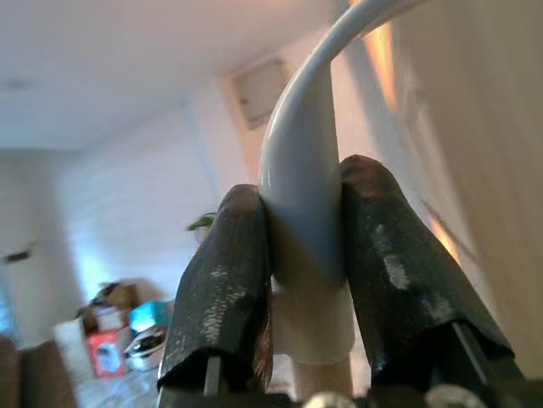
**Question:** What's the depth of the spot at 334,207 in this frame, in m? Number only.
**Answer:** 0.079

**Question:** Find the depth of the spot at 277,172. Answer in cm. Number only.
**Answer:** 7.7

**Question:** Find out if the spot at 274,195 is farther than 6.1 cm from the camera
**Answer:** Yes

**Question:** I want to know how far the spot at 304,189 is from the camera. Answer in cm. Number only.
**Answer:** 7.7

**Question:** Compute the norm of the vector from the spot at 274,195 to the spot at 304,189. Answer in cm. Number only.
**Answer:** 0.7

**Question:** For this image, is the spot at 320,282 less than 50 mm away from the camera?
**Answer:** No

